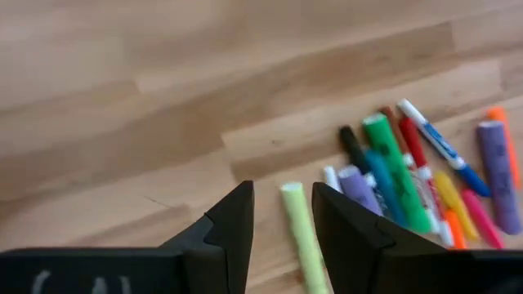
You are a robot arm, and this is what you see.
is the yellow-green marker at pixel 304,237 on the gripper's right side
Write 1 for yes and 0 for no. 1
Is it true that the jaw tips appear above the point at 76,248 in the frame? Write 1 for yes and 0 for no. 1
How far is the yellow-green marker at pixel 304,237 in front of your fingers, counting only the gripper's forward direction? 0.085 m
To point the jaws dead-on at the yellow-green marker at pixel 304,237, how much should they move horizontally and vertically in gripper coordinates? right by 0.024 m, down by 0.088 m
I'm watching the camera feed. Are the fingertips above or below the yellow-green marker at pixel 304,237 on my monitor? above
